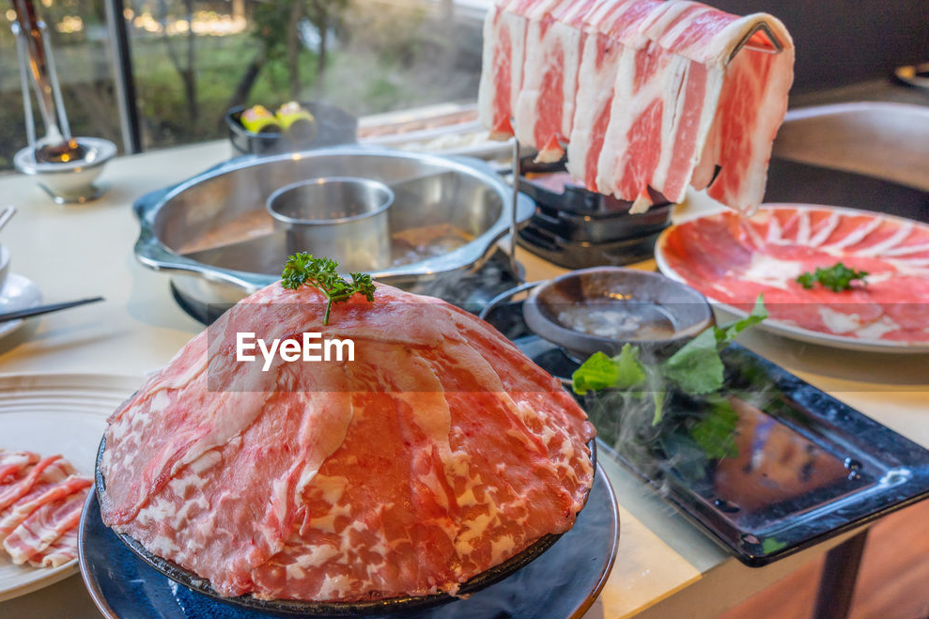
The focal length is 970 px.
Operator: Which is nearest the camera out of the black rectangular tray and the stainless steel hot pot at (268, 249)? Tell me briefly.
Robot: It looks like the black rectangular tray is nearer.
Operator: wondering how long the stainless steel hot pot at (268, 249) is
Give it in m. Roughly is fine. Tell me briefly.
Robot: My estimate is 0.36 metres.
